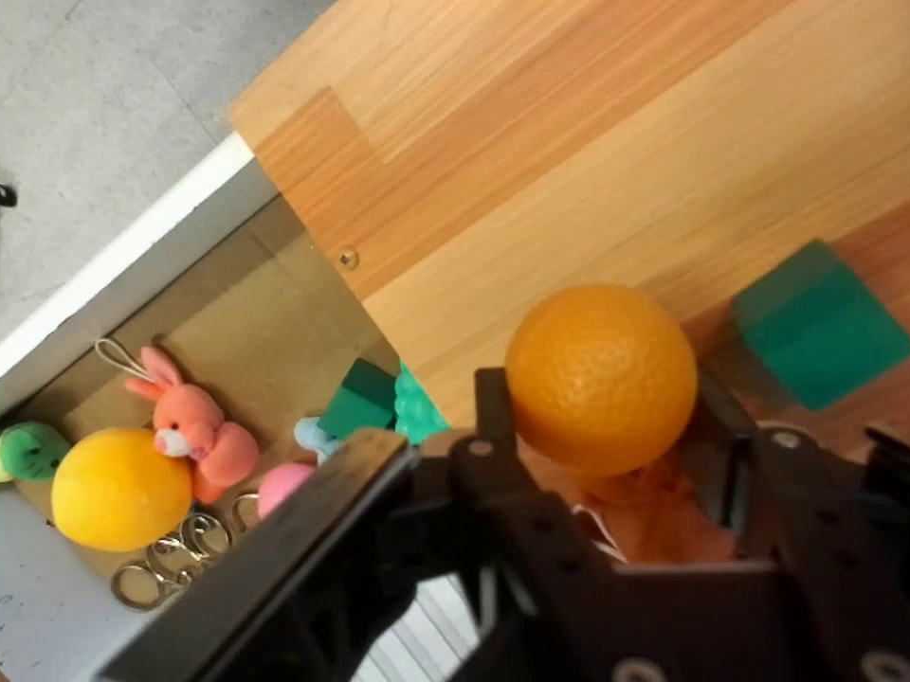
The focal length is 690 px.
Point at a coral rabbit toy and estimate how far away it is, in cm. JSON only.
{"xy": [197, 437], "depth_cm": 35.1}
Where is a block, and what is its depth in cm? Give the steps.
Pixel: (361, 403)
Edge pixels: (337, 391), (390, 423)
Size in pixels = √((390 − 337)² + (423 − 391)²) = 62 px
True size ≈ 2.8 cm
Distance = focal length × true size / size in pixels = 690 × 2.8 / 62 = 31.2 cm
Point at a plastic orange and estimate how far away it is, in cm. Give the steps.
Pixel: (601, 361)
Edge pixels: (583, 286), (622, 472)
Size in pixels = √((622 − 583)² + (472 − 286)²) = 190 px
True size ≈ 4.3 cm
Distance = focal length × true size / size in pixels = 690 × 4.3 / 190 = 15.6 cm
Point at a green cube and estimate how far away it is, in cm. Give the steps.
Pixel: (825, 337)
Edge pixels: (768, 273), (864, 382)
Size in pixels = √((864 − 768)² + (382 − 273)²) = 145 px
True size ≈ 3.7 cm
Distance = focal length × true size / size in pixels = 690 × 3.7 / 145 = 17.6 cm
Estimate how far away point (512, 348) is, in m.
0.16
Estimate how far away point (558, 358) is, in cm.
15.1
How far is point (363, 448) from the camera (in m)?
0.12
